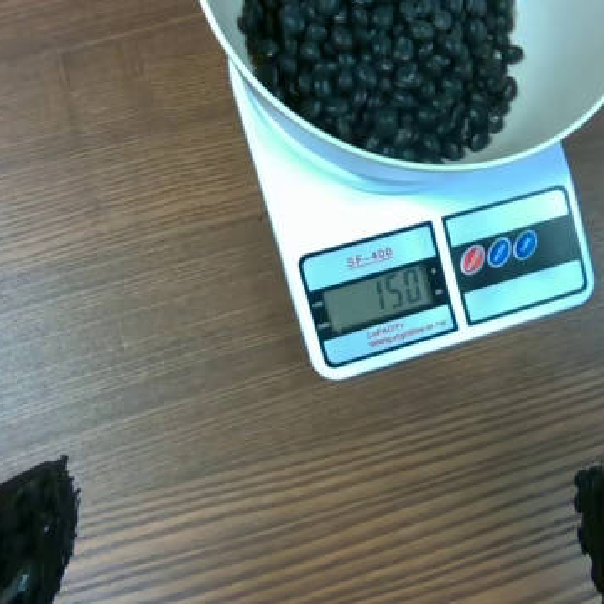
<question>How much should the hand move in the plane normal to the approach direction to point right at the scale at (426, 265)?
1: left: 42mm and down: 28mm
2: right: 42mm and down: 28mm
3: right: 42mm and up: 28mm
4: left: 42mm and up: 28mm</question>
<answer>2</answer>
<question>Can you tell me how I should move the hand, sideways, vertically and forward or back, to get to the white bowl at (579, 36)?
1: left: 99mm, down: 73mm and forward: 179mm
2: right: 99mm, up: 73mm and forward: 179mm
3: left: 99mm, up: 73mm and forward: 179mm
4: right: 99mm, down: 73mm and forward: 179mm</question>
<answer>2</answer>
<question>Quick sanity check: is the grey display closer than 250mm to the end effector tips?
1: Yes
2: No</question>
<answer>1</answer>
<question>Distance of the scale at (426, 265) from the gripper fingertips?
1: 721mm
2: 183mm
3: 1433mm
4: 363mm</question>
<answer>2</answer>
